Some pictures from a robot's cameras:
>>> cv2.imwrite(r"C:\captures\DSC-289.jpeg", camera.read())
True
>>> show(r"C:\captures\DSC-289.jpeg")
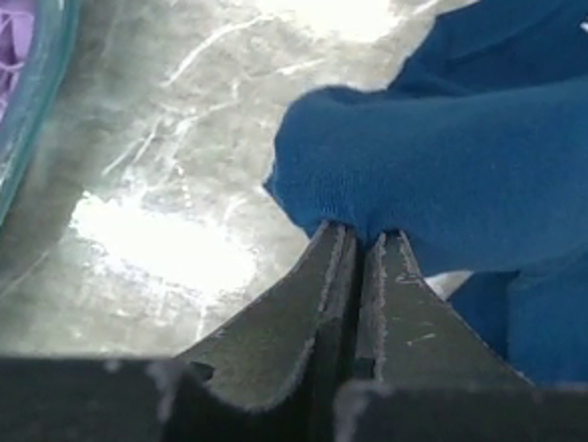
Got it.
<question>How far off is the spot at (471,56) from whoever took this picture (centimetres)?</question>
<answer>around 38.6cm</answer>
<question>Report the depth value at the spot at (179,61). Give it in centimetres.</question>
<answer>around 40.4cm</answer>
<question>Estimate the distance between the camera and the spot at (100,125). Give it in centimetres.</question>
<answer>around 41.4cm</answer>
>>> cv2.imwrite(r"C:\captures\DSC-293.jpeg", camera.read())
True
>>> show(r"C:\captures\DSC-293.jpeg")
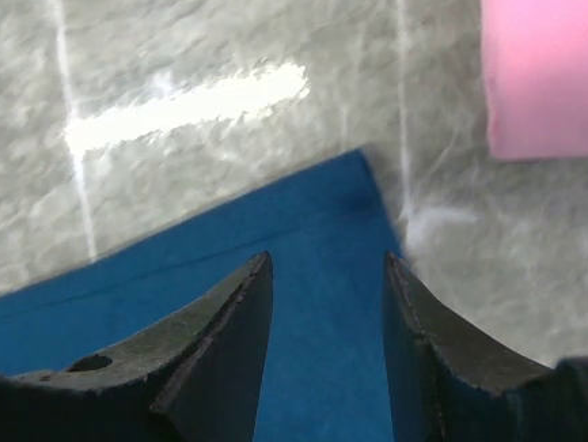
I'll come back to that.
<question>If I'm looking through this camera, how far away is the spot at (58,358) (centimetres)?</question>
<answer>around 23.1cm</answer>
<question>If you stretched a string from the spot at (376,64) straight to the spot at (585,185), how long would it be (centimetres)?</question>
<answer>around 7.4cm</answer>
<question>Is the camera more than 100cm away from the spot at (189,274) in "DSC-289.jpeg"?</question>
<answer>no</answer>
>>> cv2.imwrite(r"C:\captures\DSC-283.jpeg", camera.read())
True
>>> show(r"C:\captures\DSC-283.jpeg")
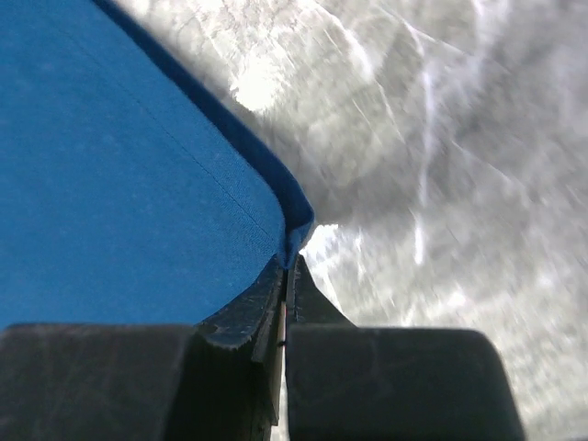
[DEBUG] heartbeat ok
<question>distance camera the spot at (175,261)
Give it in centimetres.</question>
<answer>around 19.3cm</answer>
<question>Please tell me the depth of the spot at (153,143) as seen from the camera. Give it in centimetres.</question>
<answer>around 16.3cm</answer>
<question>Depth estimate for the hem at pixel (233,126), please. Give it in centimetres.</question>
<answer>around 15.1cm</answer>
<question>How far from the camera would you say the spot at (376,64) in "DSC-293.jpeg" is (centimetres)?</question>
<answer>around 15.8cm</answer>
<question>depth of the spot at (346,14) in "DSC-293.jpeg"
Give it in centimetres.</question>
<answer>around 15.6cm</answer>
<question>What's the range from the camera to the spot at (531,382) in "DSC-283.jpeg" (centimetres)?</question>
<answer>around 18.0cm</answer>
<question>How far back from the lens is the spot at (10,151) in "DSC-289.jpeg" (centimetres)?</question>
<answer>around 33.6cm</answer>
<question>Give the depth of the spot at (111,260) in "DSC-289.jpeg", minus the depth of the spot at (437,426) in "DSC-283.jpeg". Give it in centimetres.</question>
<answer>39.8cm</answer>
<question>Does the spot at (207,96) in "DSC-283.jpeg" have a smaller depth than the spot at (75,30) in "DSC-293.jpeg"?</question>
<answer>yes</answer>
